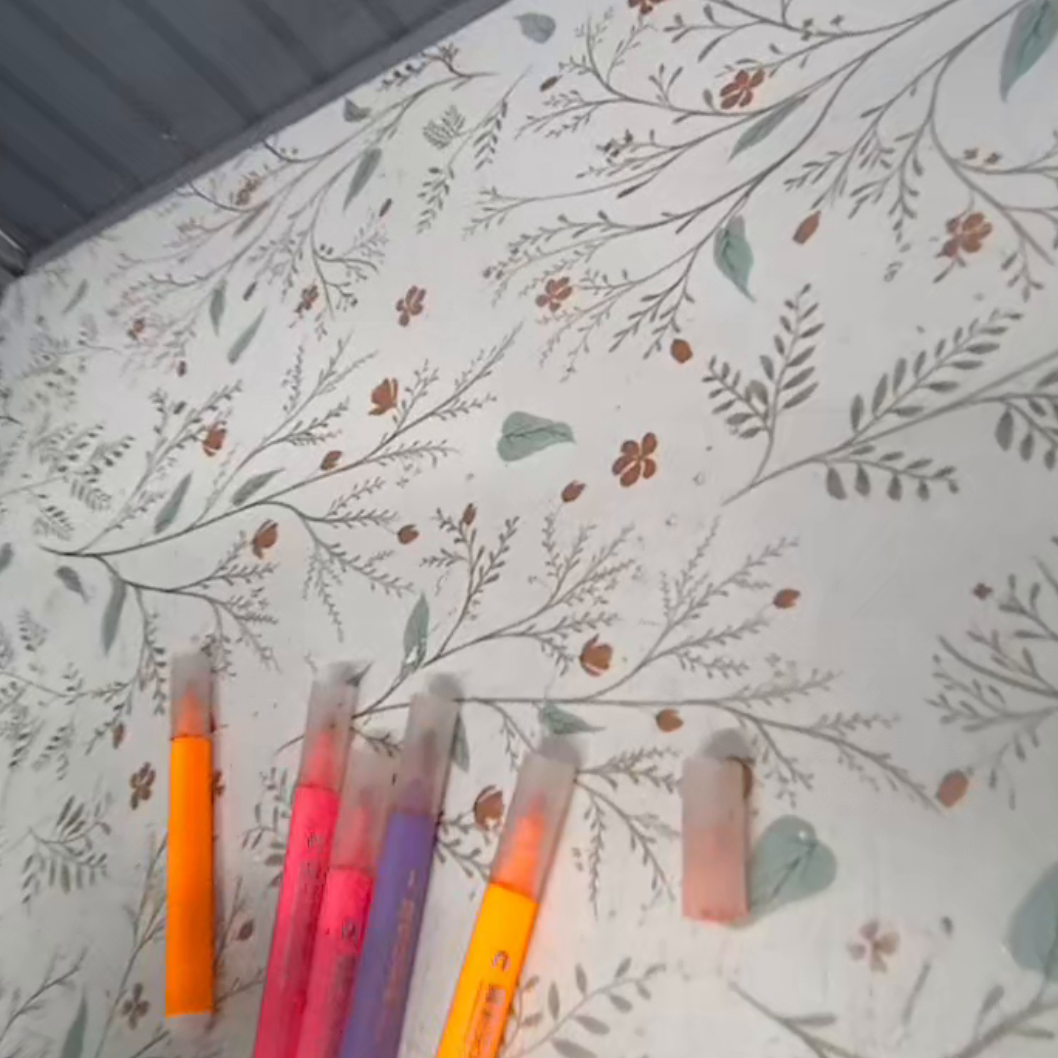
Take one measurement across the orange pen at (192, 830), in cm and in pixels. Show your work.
Real size ~ 12.7 cm
Edge pixels: (188, 1015), (196, 649)
Size in pixels = sqrt((196 - 188)**2 + (1015 - 649)**2) = 366 px
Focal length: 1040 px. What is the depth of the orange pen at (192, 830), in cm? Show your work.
Depth = focal length * real size / size in pixels = 1040 * 12.7 / 366 = 36.1 cm
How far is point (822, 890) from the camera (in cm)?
24.5
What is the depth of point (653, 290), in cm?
34.9
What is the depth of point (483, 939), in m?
0.281
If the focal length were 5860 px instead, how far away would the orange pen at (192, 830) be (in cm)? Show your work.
Depth = focal length * real size / size in pixels = 5860 * 12.7 / 366 = 203.3 cm
